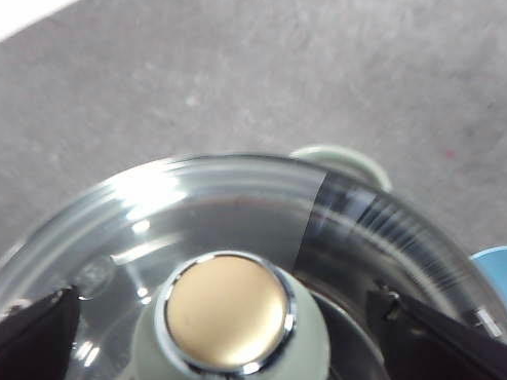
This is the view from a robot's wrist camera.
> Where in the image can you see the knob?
(227, 315)
